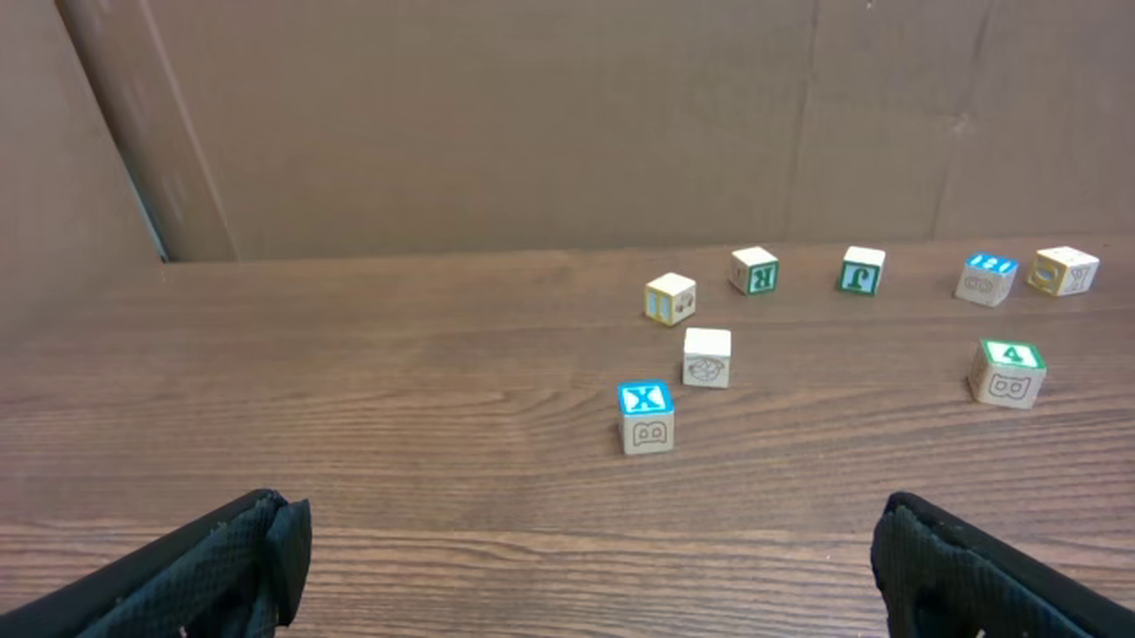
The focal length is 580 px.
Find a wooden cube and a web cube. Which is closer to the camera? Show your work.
Wooden cube: at (1006, 373), depth ≈ 35.2 cm
Web cube: at (990, 272), depth ≈ 45.9 cm
Depths: 35.2 < 45.9
Answer: wooden cube
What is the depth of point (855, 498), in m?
0.307
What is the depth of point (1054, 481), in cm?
30.7
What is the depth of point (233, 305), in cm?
57.0
